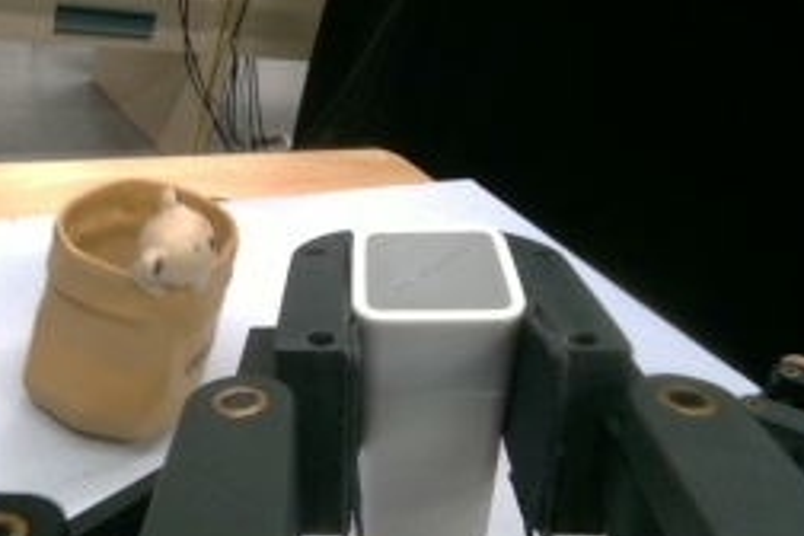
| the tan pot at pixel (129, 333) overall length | 0.11 metres. |
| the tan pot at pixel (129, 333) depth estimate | 0.25 metres. |
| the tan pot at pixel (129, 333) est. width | 0.06 metres. |
